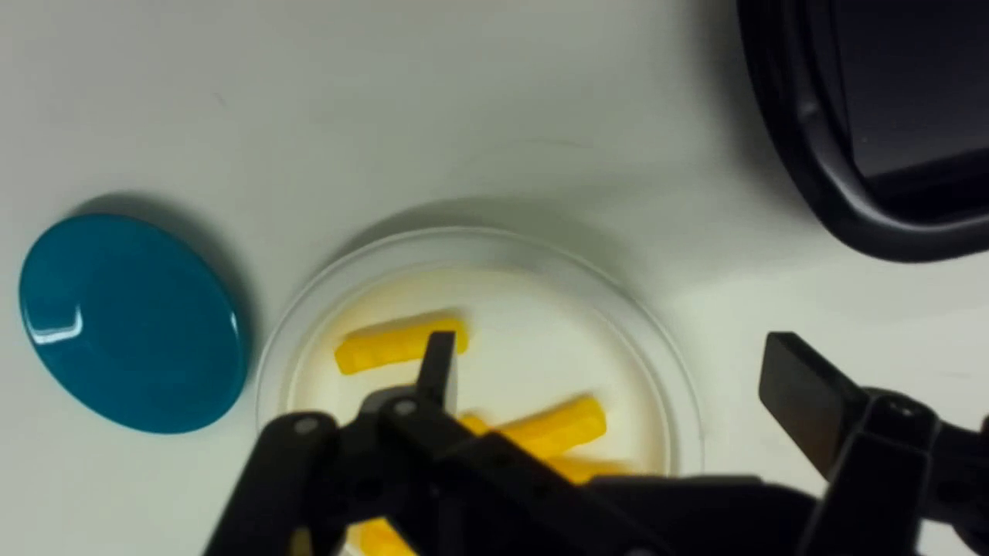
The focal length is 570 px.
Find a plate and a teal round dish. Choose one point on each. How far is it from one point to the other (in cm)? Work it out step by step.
Plate: pixel (533, 324), depth ≈ 21.8 cm
Teal round dish: pixel (131, 324), depth ≈ 23.6 cm
Difference in the image plane ≈ 16.6 cm
Depth difference = 23.6 − 21.8 = 1.8 cm
Distance = √(difference in the image plane² + depth difference²) = √(16.6² + 1.8²) = 16.7 cm
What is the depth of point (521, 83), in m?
0.19
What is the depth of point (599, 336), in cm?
21.6
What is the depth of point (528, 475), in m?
0.09
